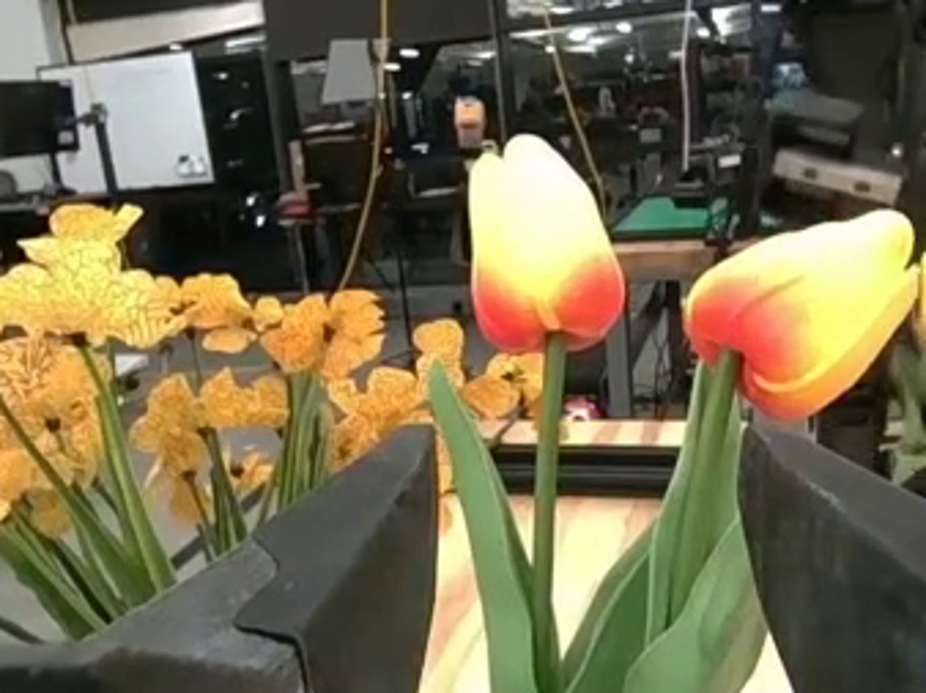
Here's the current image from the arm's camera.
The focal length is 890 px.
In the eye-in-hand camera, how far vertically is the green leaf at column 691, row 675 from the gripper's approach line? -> According to the wrist camera, the green leaf at column 691, row 675 sits relative to the claw's center line at 66 mm down.
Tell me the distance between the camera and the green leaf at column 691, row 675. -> Measured from the camera, the green leaf at column 691, row 675 is 168 mm away.
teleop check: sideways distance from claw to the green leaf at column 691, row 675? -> Measured left/right from the fingertips, the green leaf at column 691, row 675 sits 25 mm right.
